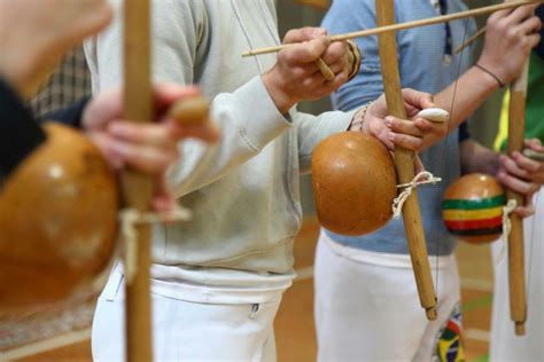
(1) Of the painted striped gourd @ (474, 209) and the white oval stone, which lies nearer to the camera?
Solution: The white oval stone is the nearer one.
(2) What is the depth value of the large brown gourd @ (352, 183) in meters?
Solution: I'd estimate 1.84 m.
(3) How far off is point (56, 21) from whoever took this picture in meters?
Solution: 1.30 m or so.
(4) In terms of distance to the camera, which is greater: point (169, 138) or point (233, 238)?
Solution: Point (233, 238) lies farther out.
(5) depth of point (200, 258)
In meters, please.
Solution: Roughly 1.80 m from the viewpoint.
